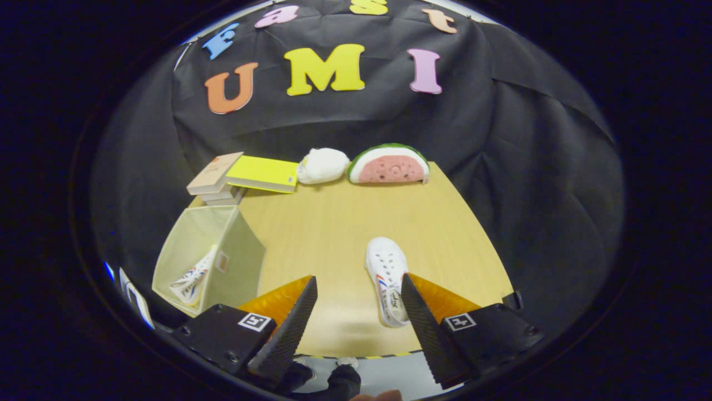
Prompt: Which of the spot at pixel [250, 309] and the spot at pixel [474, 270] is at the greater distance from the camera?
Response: the spot at pixel [474, 270]

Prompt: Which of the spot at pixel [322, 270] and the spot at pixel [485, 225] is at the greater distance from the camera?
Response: the spot at pixel [485, 225]

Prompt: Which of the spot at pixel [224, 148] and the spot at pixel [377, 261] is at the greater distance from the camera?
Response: the spot at pixel [224, 148]

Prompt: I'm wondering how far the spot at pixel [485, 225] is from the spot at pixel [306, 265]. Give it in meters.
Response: ~0.960 m

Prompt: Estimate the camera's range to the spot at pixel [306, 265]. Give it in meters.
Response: ~0.387 m

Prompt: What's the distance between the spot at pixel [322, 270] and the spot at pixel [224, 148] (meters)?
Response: ~0.907 m

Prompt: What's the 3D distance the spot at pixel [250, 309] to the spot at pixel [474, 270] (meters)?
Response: ~0.435 m

